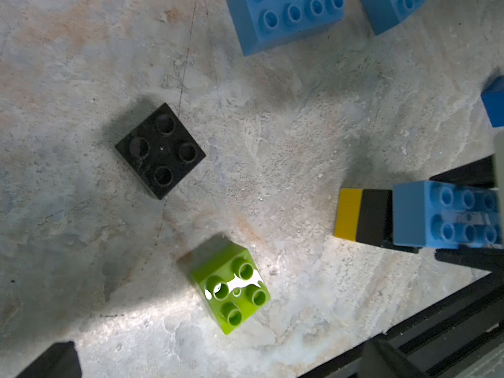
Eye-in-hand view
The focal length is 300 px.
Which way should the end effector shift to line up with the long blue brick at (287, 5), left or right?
right
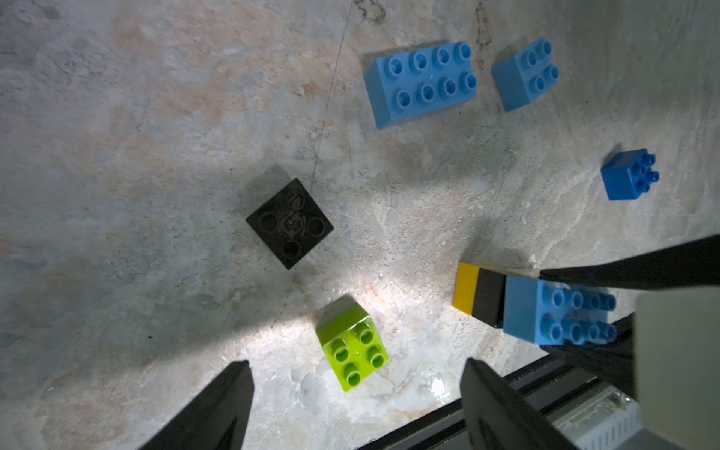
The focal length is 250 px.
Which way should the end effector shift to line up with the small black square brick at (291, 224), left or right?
left
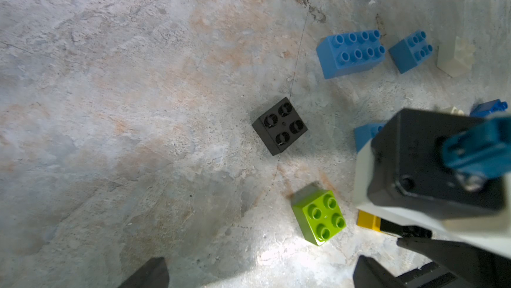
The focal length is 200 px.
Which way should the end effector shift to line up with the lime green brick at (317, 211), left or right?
right
